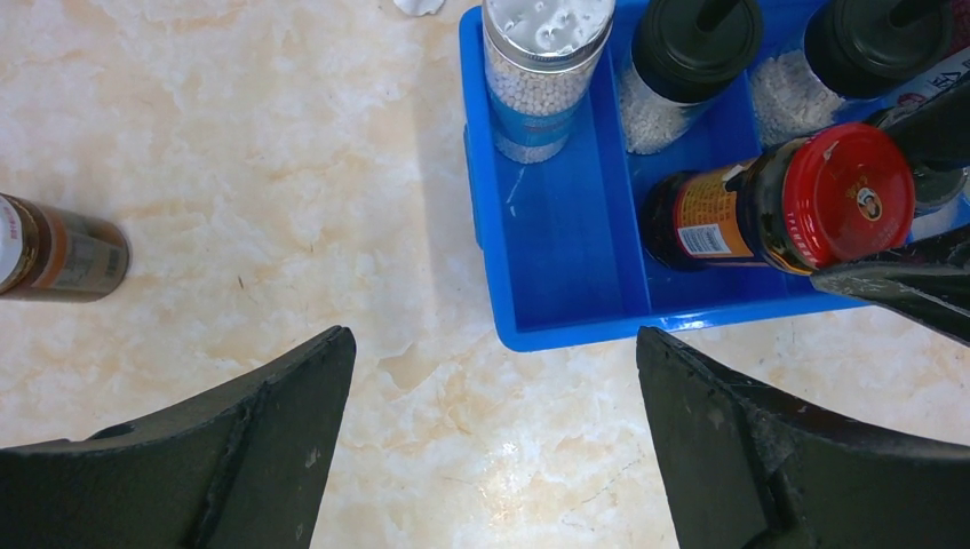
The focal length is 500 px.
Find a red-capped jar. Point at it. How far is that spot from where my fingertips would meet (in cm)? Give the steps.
Where the fingertips would meet: at (493, 339), depth ≈ 14.9 cm
Red-capped jar: at (806, 208), depth ≈ 20.3 cm
Ahead = object depth - fingertip depth = 20.3 - 14.9 = 5.4 cm
Right of the fingertips ≈ 13.0 cm
Down from the fingertips ≈ -4.7 cm
Straight-line distance = √(ahead² + right² + down²) = √(5.4² + 13.0² + (-4.7)²) = 14.8 cm
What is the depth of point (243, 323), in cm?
34.9
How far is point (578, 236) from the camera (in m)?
0.35
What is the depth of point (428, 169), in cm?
36.1
